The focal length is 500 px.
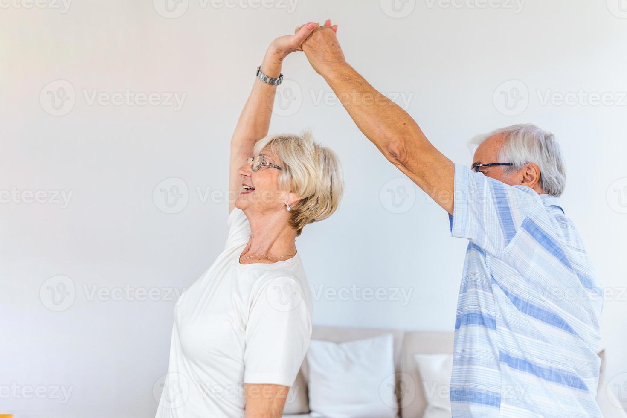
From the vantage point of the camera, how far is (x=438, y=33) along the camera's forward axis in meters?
3.31

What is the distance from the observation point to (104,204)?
3.42 m

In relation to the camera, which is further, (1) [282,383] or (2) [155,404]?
(2) [155,404]

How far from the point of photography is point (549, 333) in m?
1.29

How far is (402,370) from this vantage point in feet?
10.3

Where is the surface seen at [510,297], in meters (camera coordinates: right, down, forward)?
(0.51, 0.23, 1.29)

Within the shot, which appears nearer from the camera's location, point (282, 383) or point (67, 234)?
point (282, 383)

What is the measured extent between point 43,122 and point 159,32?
3.31 feet

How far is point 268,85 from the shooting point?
75.0 inches

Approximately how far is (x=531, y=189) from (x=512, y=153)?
0.87 feet

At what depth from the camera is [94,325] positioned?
340 centimetres

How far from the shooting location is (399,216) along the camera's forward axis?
3.32 m

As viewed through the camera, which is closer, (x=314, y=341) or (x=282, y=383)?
(x=282, y=383)

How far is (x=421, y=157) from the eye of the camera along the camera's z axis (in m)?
1.20

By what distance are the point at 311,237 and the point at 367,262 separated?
16.3 inches

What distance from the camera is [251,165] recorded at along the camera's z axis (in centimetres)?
175

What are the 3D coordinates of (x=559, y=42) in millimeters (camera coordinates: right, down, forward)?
(1594, -1081, 3234)

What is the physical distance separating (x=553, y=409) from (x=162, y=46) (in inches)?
124

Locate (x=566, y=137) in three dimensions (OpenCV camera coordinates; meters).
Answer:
(1.63, -0.46, 3.22)

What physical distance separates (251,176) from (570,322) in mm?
1059

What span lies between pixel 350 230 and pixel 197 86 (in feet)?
4.70
